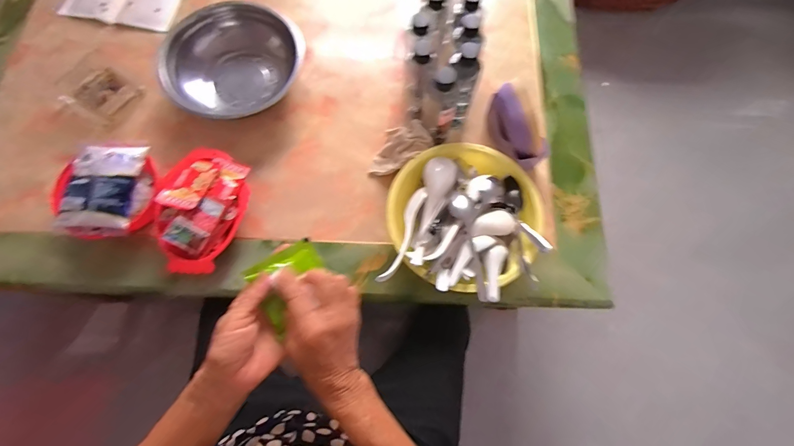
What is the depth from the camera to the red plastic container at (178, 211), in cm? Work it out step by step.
Edges: (52, 202), (248, 202)
Real span across the line of sight ≈ 33.9 cm
Span in the image = 248 − 52 = 196 px
Focal length ≈ 350 px
Distance from the camera = focal length × real span ÷ span in the image = 350 × 33.9 ÷ 196 = 60.5 cm
